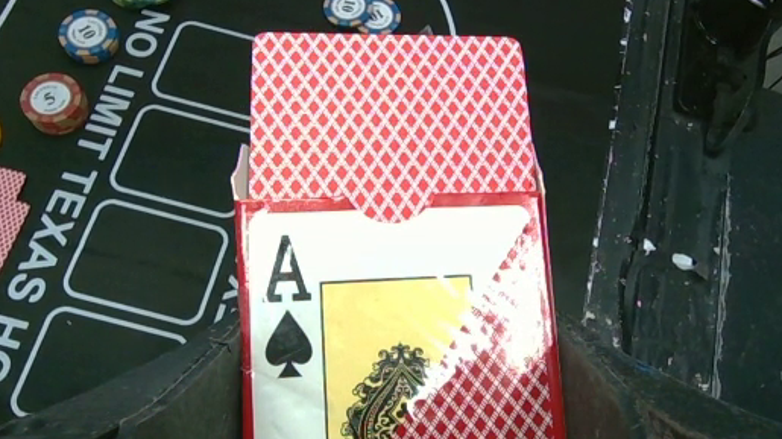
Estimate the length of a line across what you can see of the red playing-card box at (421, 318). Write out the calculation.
Real size ≈ 6.2 cm
Endpoints: (243, 324), (553, 314)
Size in the image = √((553 - 243)² + (324 - 314)²) = 310 px
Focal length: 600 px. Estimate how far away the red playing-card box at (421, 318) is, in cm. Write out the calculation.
Distance from the camera = focal length · real size / size in the image = 600 · 6.2 / 310 = 12.0 cm
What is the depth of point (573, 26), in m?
0.51
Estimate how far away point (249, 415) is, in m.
0.11
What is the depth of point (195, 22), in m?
0.47
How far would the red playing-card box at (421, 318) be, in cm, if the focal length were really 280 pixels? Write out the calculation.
Distance from the camera = focal length · real size / size in the image = 280 · 6.2 / 310 = 5.6 cm
